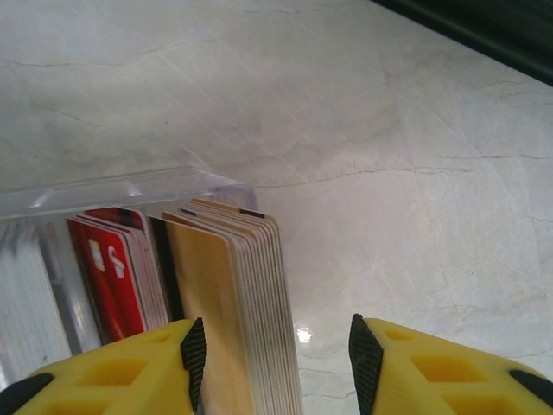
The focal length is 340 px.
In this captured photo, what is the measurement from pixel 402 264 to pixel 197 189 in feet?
0.368

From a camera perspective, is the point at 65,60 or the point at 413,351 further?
the point at 65,60

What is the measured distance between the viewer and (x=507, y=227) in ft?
0.599

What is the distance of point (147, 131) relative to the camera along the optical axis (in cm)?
14.9

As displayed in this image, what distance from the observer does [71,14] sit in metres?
0.135

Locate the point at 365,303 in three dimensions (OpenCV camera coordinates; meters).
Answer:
(0.050, 0.051, 0.182)

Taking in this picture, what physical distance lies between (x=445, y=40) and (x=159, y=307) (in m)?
0.167

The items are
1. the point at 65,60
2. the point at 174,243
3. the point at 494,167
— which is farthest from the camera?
the point at 494,167

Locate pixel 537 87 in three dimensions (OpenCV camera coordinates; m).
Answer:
(0.132, -0.060, 0.167)

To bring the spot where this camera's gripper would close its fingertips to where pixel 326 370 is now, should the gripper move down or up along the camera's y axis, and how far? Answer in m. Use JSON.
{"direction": "down", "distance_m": 0.055}

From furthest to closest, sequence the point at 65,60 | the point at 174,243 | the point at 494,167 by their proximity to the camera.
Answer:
the point at 494,167 > the point at 65,60 > the point at 174,243

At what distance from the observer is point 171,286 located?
0.109m

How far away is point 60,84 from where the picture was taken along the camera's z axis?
0.140 m

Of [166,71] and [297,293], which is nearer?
[166,71]

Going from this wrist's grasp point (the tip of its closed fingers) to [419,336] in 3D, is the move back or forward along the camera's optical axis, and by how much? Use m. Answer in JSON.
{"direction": "back", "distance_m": 0.017}

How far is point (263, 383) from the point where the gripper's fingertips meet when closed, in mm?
14

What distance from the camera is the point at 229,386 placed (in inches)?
3.95

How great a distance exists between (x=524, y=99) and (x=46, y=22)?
0.220 m

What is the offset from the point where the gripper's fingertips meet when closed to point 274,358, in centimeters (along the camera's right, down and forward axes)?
(-0.1, 0.7, 0.2)

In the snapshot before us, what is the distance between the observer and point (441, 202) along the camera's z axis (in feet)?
0.571

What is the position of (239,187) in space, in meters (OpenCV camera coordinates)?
(-0.015, -0.010, 0.159)

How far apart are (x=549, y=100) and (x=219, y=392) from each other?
7.99 inches

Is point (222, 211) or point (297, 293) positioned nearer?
point (222, 211)

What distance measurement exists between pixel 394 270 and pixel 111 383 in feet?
0.480

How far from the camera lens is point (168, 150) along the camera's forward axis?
0.152 m

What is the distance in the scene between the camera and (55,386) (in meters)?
0.060

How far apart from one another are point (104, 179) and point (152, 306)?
0.073 m
